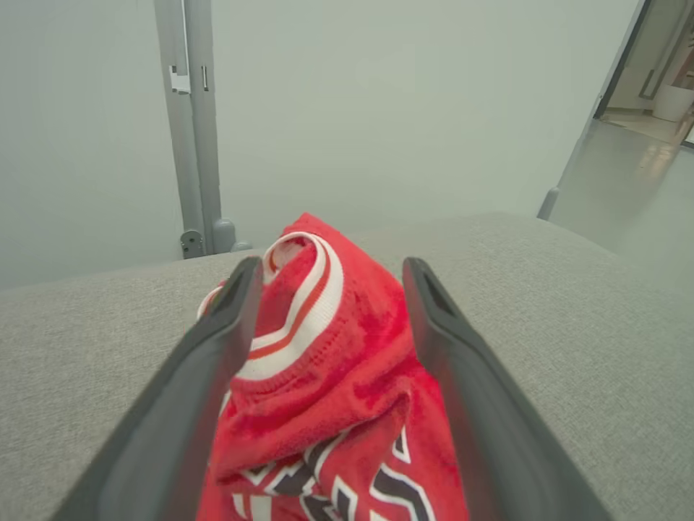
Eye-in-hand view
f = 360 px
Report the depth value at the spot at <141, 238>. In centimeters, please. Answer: That's 57.4 cm.
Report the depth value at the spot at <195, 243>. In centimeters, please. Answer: That's 62.1 cm.
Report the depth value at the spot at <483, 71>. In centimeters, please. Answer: That's 72.4 cm.
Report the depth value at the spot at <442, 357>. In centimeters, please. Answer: That's 8.3 cm.
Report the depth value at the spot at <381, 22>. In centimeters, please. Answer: That's 57.6 cm.
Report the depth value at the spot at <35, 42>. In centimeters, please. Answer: That's 37.9 cm.
